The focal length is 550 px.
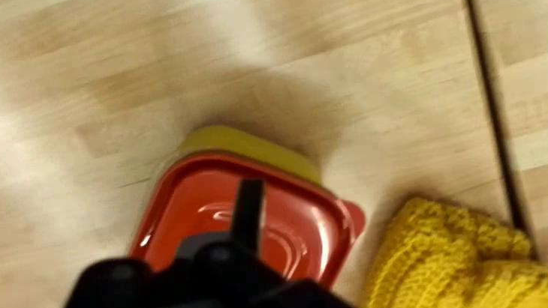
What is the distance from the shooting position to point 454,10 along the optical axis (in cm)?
32.9

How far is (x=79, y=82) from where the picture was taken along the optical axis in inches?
14.67

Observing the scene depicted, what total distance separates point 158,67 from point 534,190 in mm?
273

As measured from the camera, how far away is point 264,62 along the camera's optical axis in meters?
0.355

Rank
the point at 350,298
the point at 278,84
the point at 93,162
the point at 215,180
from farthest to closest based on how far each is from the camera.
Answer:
the point at 350,298, the point at 93,162, the point at 278,84, the point at 215,180

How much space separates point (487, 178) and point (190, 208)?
0.687 feet

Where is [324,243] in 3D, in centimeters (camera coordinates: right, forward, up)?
(2.9, 31.0, -5.1)

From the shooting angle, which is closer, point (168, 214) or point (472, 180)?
point (168, 214)

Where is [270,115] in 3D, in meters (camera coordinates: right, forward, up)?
(-0.002, 0.371, 0.026)

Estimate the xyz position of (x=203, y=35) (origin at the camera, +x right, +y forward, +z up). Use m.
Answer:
(-0.044, 0.351, 0.075)

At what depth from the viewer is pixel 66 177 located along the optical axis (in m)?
0.408

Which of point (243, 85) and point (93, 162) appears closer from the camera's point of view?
point (243, 85)

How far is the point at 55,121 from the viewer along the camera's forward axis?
0.387 metres

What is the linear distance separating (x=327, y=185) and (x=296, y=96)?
0.071m

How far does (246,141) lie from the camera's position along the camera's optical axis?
1.125 ft

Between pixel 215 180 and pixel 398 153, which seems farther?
pixel 398 153

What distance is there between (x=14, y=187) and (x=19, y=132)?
0.047 m

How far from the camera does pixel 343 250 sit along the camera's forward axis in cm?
31.3

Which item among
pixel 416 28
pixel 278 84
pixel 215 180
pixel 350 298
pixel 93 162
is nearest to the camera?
pixel 215 180

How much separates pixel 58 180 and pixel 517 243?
1.086ft

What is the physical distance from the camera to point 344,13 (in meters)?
0.336

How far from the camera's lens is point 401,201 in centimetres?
39.2

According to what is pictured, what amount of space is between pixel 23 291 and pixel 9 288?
0.011m
